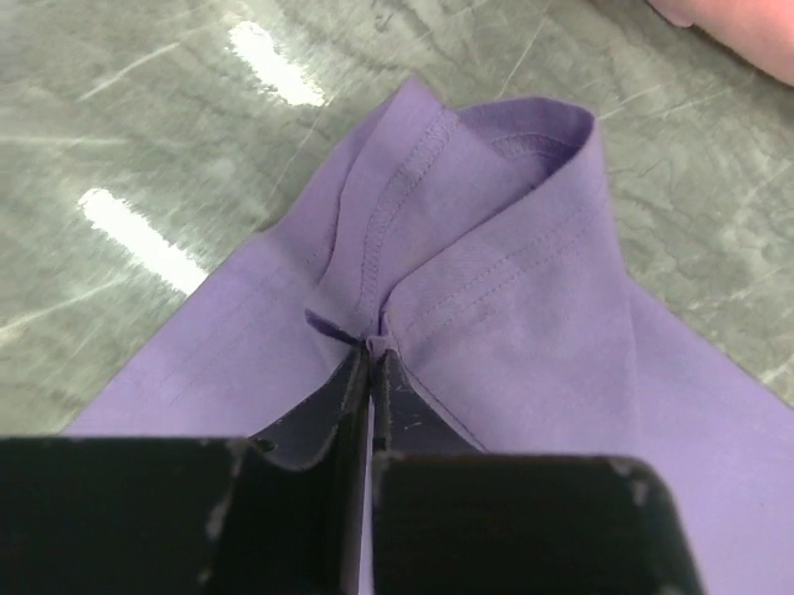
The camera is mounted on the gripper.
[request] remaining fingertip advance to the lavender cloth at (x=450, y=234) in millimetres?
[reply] 38 millimeters.
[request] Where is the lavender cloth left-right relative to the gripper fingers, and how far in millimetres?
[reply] 24 millimeters right.
